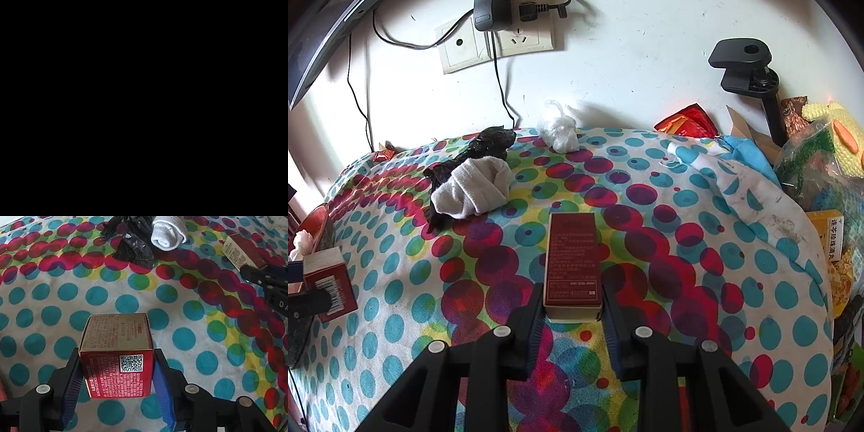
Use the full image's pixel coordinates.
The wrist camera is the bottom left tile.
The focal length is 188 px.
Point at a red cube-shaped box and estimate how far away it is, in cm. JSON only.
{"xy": [118, 367], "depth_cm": 10.2}
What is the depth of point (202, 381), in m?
0.156
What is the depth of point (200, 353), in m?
0.169
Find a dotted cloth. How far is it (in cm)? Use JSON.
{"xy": [46, 312], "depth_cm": 19.8}
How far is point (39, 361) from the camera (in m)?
0.172
